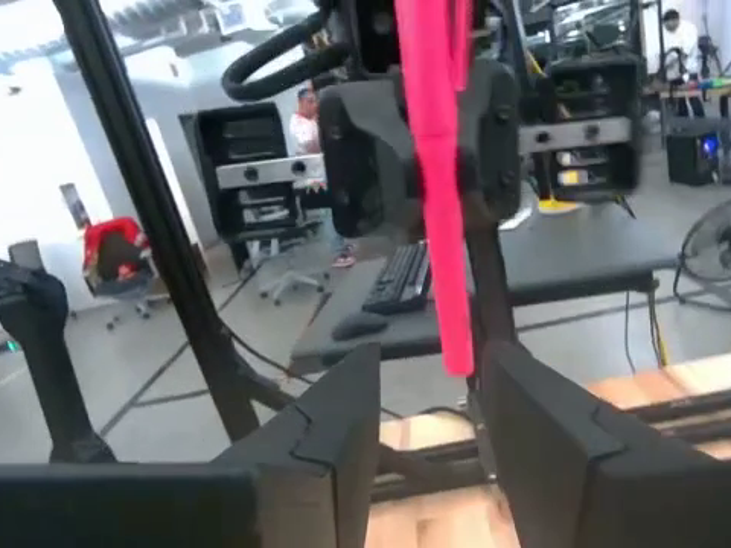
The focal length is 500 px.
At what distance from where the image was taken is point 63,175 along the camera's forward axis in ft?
16.183

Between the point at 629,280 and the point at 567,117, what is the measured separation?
766 millimetres

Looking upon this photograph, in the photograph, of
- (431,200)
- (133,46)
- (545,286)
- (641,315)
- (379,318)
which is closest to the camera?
(431,200)

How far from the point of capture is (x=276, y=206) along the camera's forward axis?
8.74 inches

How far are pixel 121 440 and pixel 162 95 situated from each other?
3.502m

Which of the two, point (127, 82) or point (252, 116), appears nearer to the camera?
point (252, 116)

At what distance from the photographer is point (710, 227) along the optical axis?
2473 mm

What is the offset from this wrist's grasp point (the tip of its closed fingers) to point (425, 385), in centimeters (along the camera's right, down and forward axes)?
(29.5, 55.3, 239.9)

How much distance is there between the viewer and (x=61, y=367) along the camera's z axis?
2.198 ft

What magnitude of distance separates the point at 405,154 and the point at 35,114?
5.741m

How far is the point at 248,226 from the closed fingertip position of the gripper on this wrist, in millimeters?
138

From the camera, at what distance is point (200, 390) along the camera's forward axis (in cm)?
311.0

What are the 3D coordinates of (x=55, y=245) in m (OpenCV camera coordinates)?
(-3.062, -0.279, 5.006)

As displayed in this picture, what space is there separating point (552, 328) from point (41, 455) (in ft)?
9.786

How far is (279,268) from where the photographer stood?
493.4 centimetres

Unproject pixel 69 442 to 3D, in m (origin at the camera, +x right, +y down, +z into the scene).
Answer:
(-0.400, 0.228, 0.680)

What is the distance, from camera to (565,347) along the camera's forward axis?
8.290 ft

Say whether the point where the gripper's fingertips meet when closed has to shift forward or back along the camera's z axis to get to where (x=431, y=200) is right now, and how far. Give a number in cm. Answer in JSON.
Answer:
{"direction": "forward", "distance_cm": 2.5}

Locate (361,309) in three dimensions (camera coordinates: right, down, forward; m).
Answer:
(-0.007, 0.081, 1.123)

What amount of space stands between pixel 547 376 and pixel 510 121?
13.1cm

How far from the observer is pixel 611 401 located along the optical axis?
0.735 m

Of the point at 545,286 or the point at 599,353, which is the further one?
the point at 599,353

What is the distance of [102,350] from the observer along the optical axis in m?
4.351

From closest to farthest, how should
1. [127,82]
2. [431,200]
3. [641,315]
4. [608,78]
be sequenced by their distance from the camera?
1. [431,200]
2. [608,78]
3. [127,82]
4. [641,315]

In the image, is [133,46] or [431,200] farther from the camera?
[133,46]

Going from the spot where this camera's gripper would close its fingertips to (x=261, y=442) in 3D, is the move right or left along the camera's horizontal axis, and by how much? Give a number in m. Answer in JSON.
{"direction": "left", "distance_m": 0.029}

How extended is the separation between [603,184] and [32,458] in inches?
136.21
